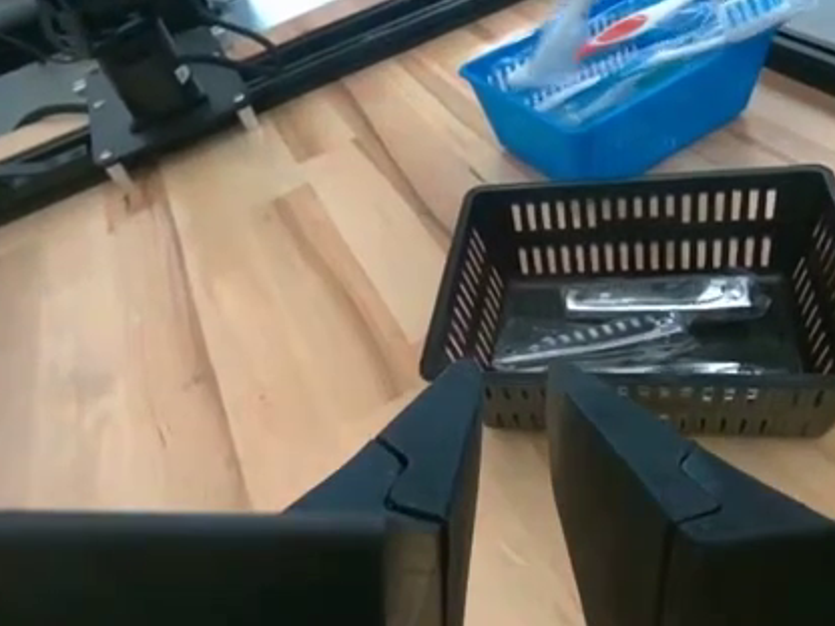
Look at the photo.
To bring the blue bin near (675, 111) to the middle of the view, should the viewport pan right or left?
right
Going by the picture, should the blue bin near (675, 111) be shifted left or right to make it more off-centre?
right
